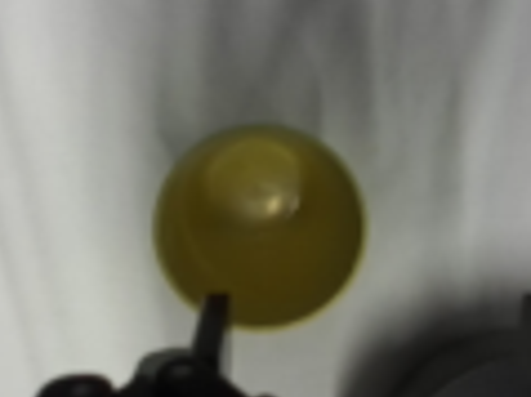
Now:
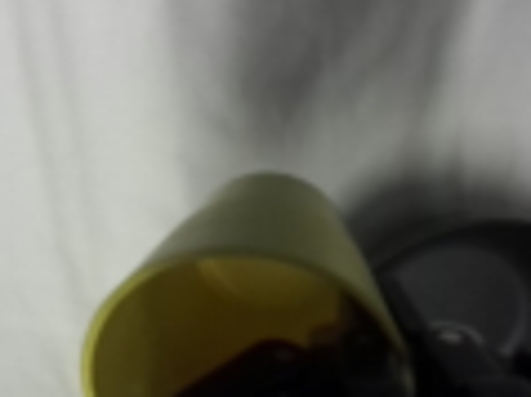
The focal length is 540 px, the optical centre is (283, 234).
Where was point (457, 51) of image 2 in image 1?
[464, 166]
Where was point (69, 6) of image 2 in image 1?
[50, 167]
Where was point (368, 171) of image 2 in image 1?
[386, 296]
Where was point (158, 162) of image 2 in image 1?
[160, 314]
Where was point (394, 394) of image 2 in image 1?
on the gripper
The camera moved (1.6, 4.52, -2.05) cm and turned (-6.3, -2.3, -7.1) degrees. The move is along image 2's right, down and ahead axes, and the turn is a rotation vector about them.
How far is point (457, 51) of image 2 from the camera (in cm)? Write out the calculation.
Same point in image 1: (464, 166)
Lens distortion: small
Without the rotation = (464, 166) rotated by (6.3, 2.3, 7.1) degrees = (503, 129)
Disparity in y = 129 − 51 = 78 px
Pixels from centre = 129 − 234 = -105 px
Depth = (focal length × move down − pixels from centre × move ahead) ÷ disparity = (540 × 4.52 − (-105) × (-2.05)) ÷ 78 = (2440.8 − 215.25) ÷ 78 = 2225.55 ÷ 78 = 28.5 cm
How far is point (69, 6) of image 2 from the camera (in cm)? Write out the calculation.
Same point in image 1: (50, 167)
Lens distortion: small
Without the rotation = (50, 167) rotated by (6.3, 2.3, 7.1) degrees = (84, 80)
Disparity in y = 80 − 6 = 74 px
Pixels from centre = 80 − 234 = -154 px
Depth = (focal length × move down − pixels from centre × move ahead) ÷ disparity = (540 × 4.52 − (-154) × (-2.05)) ÷ 74 = (2440.8 − 315.7) ÷ 74 = 2125.1 ÷ 74 = 28.7 cm
